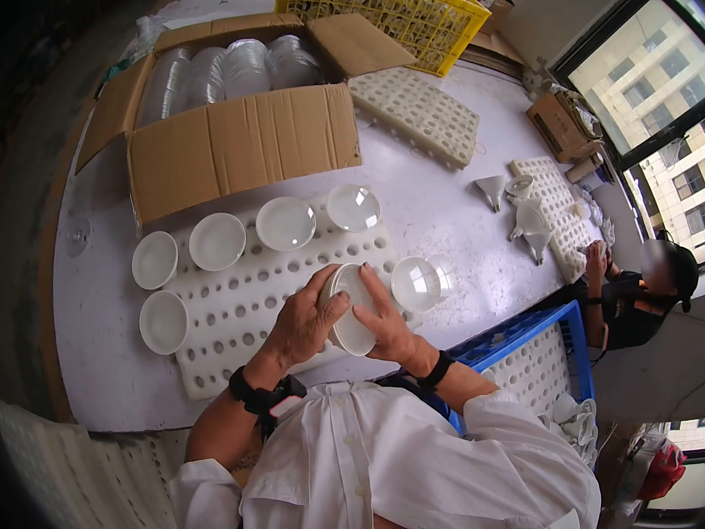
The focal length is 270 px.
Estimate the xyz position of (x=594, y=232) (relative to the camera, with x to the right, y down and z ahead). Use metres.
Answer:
(1.272, -0.172, 0.996)

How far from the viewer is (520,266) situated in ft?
2.570

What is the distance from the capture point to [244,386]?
0.860 feet

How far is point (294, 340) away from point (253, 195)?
480 mm

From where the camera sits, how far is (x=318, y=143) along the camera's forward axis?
0.509 metres

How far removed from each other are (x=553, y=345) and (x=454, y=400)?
24.80 inches

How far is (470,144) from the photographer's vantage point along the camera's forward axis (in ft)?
2.679

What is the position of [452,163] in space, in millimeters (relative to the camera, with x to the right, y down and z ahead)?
(323, -335, 805)

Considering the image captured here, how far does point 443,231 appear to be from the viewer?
0.741m

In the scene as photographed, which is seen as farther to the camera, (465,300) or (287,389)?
(465,300)

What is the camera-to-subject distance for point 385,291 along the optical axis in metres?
0.358

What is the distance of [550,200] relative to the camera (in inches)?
34.99

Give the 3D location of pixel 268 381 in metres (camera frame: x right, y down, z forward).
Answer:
(-0.095, 0.129, 0.271)

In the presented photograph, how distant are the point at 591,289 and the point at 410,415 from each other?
0.839m

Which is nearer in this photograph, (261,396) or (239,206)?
(261,396)

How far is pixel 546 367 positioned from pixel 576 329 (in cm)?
18.7

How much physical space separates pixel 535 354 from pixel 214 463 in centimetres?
86.0

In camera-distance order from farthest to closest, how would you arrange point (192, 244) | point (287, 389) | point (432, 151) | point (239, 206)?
point (432, 151), point (239, 206), point (192, 244), point (287, 389)

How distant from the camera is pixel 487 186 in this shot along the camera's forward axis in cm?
80.7

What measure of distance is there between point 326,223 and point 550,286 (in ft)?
2.691

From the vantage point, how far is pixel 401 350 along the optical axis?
36.8 centimetres

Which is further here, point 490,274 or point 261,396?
point 490,274

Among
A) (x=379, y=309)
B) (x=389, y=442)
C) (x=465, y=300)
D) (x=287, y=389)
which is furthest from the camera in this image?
(x=465, y=300)
